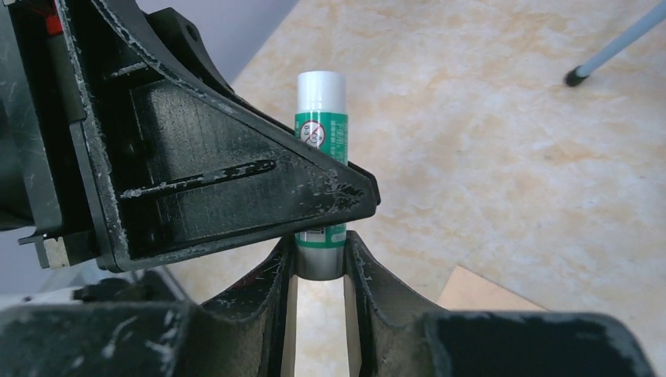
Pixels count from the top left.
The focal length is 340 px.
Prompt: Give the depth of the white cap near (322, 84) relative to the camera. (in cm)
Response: I'd say 11.6 centimetres.

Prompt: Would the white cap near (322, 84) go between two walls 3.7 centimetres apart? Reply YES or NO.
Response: YES

